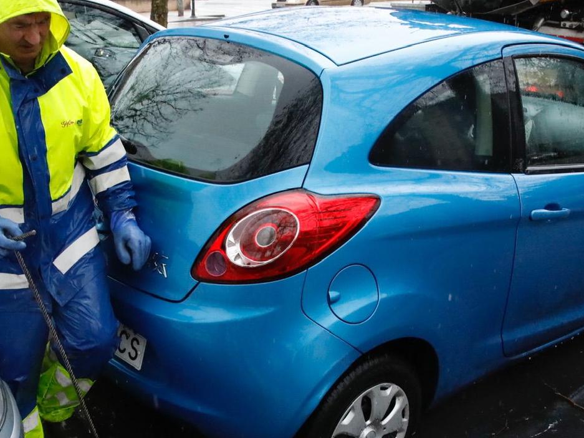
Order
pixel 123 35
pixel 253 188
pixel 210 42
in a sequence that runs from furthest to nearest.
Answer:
pixel 123 35, pixel 210 42, pixel 253 188

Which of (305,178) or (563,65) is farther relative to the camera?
(563,65)

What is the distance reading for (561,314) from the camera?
12.7ft

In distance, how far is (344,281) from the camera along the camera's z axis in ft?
9.17

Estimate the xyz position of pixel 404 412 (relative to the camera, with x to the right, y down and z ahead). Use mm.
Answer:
(420, 722, 3206)

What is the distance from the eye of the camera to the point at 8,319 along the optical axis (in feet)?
9.55

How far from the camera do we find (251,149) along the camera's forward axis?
289cm

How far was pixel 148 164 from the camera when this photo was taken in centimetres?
315

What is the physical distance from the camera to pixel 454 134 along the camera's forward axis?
3.26 meters

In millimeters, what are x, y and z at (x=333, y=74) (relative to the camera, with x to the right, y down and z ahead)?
(136, -484, 2961)

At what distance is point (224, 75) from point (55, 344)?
3.81 ft

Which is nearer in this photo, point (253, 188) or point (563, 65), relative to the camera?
point (253, 188)

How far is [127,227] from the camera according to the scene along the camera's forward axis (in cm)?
291

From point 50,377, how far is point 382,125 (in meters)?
1.60

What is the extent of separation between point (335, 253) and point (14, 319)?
1141 millimetres

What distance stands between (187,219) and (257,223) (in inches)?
11.0

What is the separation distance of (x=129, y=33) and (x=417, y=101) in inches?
115

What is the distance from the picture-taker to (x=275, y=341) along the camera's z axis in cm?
270

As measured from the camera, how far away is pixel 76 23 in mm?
5340

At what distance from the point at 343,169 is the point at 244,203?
354 millimetres

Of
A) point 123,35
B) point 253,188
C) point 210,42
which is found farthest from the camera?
point 123,35

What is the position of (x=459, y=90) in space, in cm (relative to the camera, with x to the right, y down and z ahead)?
(61, -47, 328)

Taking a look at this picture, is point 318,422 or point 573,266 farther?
point 573,266
